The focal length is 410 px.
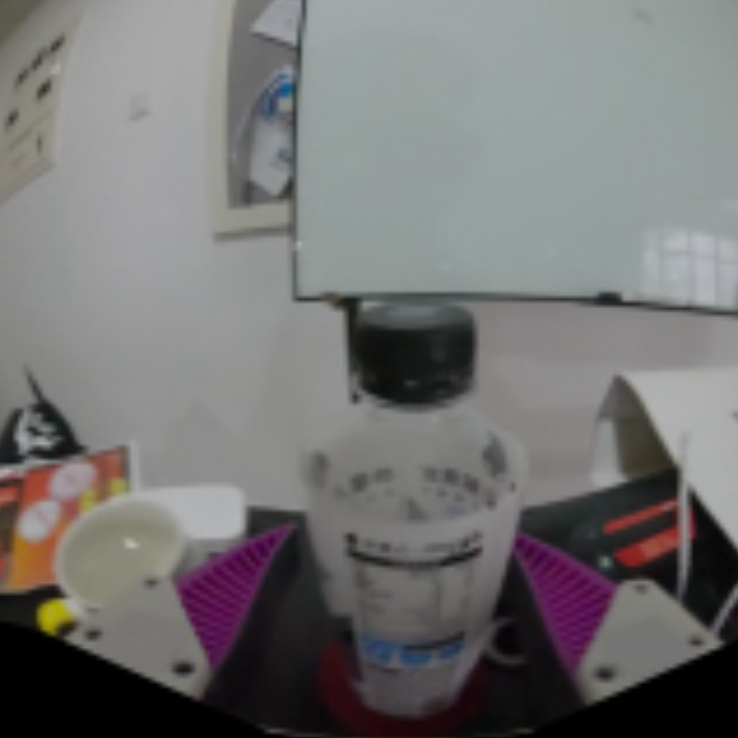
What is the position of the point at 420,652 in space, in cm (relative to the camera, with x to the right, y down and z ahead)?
(1.5, 9.1, 10.6)

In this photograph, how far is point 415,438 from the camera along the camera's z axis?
0.094 metres

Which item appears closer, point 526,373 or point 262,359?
point 526,373

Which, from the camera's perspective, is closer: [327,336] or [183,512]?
[183,512]

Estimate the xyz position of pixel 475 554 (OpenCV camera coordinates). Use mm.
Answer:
(26, 47, 92)

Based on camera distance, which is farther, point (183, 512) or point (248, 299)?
point (248, 299)

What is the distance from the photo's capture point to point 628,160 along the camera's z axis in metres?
0.407

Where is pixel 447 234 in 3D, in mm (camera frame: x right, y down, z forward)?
(95, -167, 477)

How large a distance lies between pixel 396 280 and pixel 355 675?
0.439m

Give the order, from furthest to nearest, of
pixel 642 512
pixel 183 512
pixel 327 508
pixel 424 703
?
pixel 183 512, pixel 642 512, pixel 424 703, pixel 327 508

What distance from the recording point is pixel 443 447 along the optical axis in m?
0.093

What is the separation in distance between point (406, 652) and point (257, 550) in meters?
0.062

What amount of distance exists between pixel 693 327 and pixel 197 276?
53.82 inches

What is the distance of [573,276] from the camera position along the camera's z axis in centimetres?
46.2

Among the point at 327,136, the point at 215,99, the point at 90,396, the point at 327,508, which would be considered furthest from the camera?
the point at 90,396

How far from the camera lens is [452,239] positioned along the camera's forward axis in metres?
0.477

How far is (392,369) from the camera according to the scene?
0.093 meters

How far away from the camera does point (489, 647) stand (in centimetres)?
17.6

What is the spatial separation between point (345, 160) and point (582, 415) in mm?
888

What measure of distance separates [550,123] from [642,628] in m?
0.545

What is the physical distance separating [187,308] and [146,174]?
0.425m

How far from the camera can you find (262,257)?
3.193 ft

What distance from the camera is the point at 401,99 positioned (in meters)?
0.437
